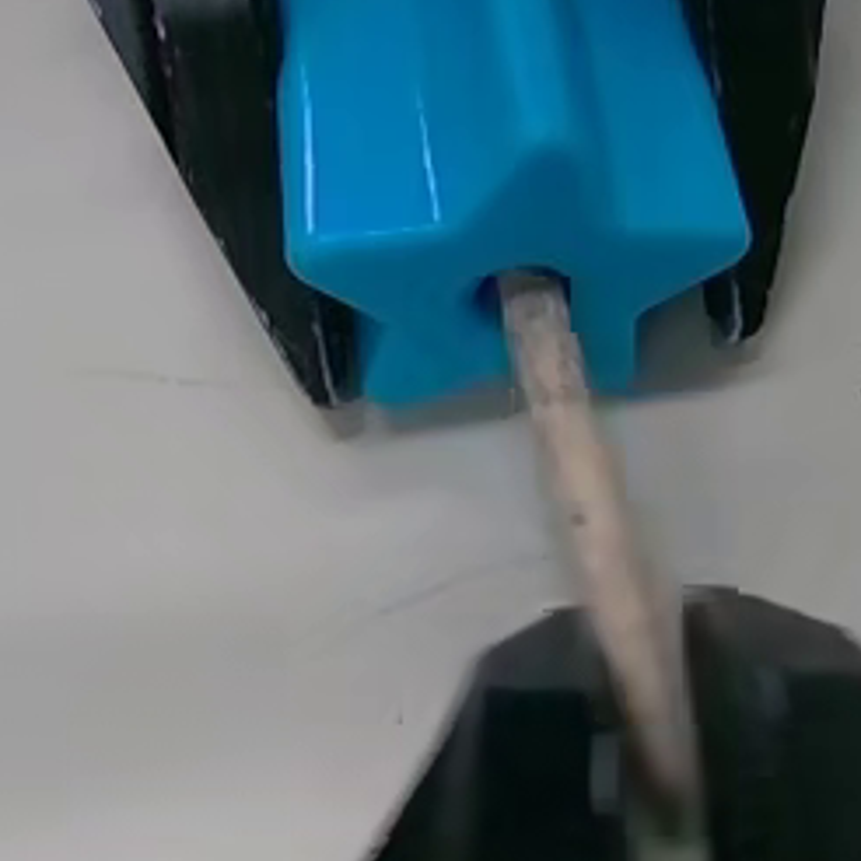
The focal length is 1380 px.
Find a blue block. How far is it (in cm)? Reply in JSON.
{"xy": [495, 85], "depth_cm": 9.1}
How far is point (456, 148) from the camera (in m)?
0.093
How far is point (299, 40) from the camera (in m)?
0.099
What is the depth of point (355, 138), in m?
0.096
